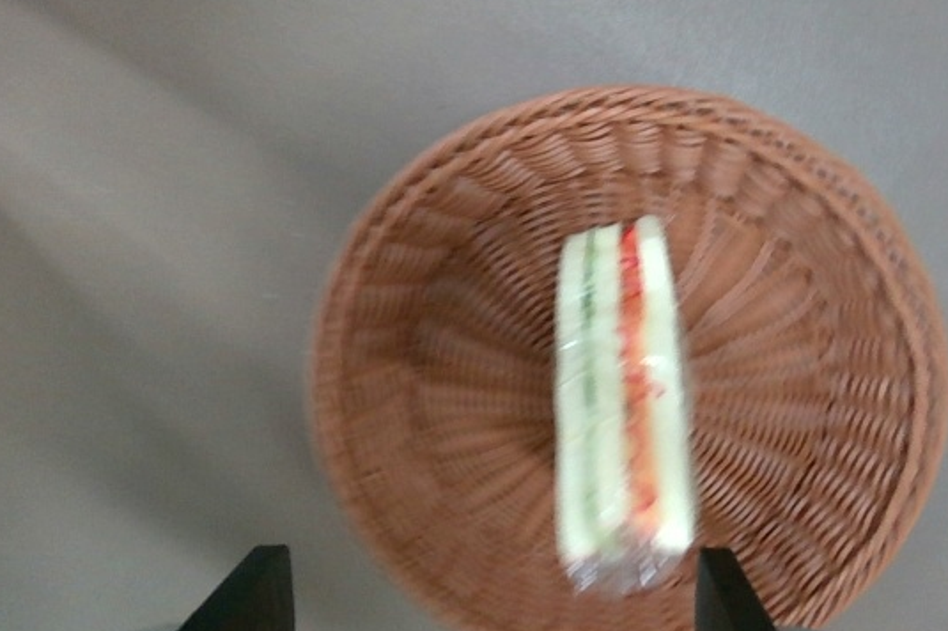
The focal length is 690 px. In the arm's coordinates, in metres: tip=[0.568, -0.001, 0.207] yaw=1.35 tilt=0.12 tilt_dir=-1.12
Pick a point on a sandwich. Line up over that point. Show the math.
Sandwich: at (621, 410)
Going straight down, the gripper lands at: (559, 348)
Offset right in the image: about 0.029 m
Offset up in the image: about -0.003 m
Image right, in the arm's axes = (cos(yaw), sin(yaw)) = (cos(1.35), sin(1.35)) = (0.219, 0.976)
Image up, in the arm's axes = (-sin(yaw), cos(yaw)) = (-0.976, 0.219)
Move = offset right * image right + offset up * image up = 0.029 * (0.219, 0.976) + (-0.003) * (-0.976, 0.219) = (0.009, 0.028) m
Target = tip + move = (0.568, -0.001) + (0.009, 0.028) = (0.577, 0.027) m
Length of the move = sqrt(0.009^2 + 0.028^2) = 0.029 m
Lined up before the move (within 0.02 m)? 0.029 >= 0.02, so no
